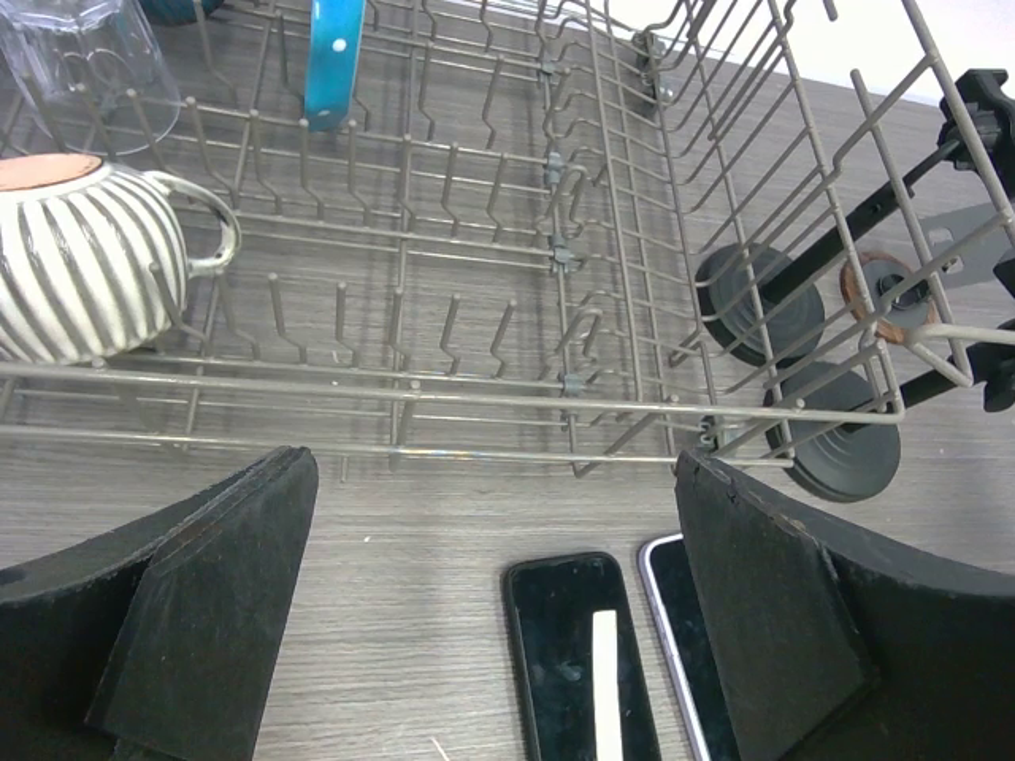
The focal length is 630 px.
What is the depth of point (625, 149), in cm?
53.9
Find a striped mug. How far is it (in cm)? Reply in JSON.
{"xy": [86, 221], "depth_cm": 25.7}
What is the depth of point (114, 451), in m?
0.347
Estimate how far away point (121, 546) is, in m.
0.085
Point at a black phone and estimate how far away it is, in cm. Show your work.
Pixel: (582, 693)
Edges: (515, 672), (637, 653)
Span in pixels = sqrt((637 - 515)^2 + (672 - 653)^2) = 123 px
Physical span: about 7.5 cm
Depth = focal length * physical span / span in pixels = 630 * 7.5 / 123 = 38.4 cm
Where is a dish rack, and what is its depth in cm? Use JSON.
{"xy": [460, 281], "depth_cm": 44.5}
